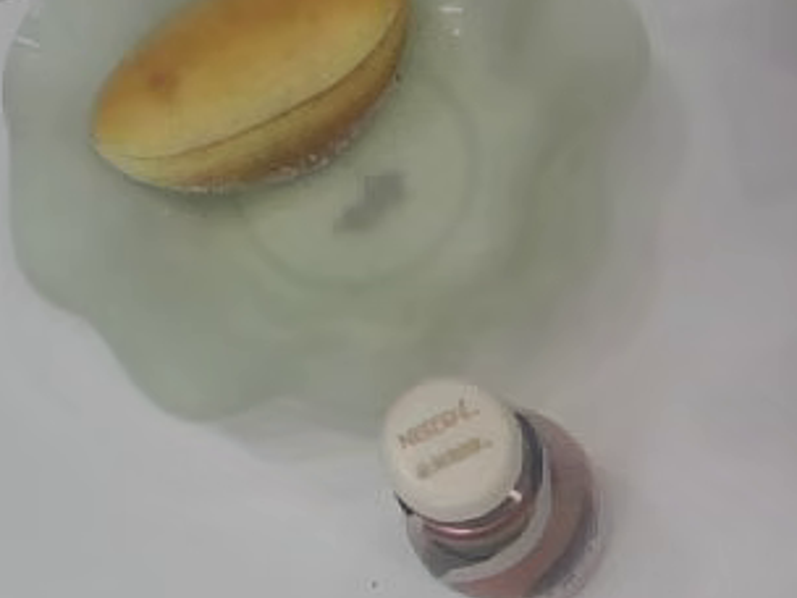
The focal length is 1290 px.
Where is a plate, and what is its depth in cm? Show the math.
Location: (334, 287)
Endpoints: (11, 154), (609, 154)
Size in the image = 609 - 11 = 598 px
Actual size: about 20.4 cm
Distance from the camera = focal length * actual size / size in the image = 1290 * 20.4 / 598 = 44.0 cm
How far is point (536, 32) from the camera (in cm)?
45.3
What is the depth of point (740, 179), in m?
0.461
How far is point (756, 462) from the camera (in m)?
0.443
